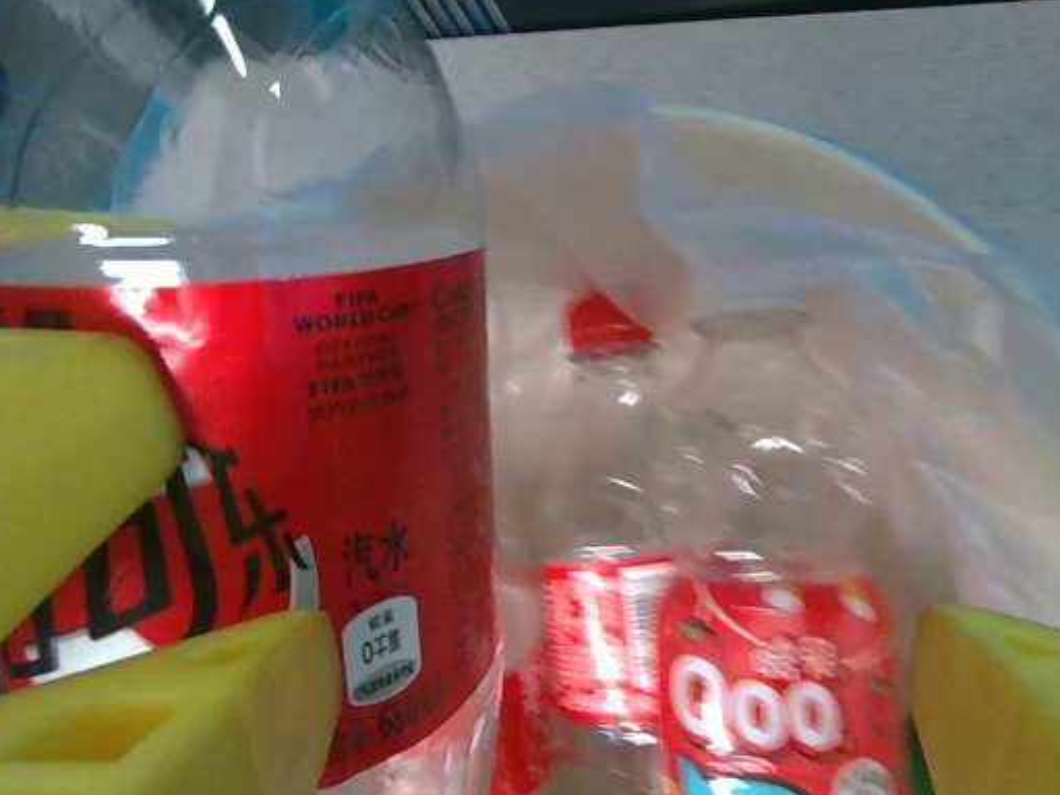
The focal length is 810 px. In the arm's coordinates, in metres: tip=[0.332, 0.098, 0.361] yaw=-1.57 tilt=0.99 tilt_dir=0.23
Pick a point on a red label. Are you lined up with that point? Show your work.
Red label: pixel (783, 742)
Where the gripper would land, going straight down: (784, 712)
Offset right in the image ≈ -0.001 m
Offset up in the image ≈ -0.006 m
Image right, in the arm's axes = (cos(yaw), sin(yaw)) = (cos(-1.57), sin(-1.57)) = (0.001, -1.000)
Image up, in the arm's axes = (-sin(yaw), cos(yaw)) = (1.000, 0.001)
Move = offset right · image right + offset up · image up = -0.001 · (0.001, -1.000) + (-0.006) · (1.000, 0.001) = (-0.006, 0.001) m
New position = tip + move = (0.332, 0.098) + (-0.006, 0.001) = (0.326, 0.099) m
Distance to move = √((-0.006)² + 0.001²) = 0.006 m
Lined up (within 0.02 m)? 0.006 < 0.02, so yes
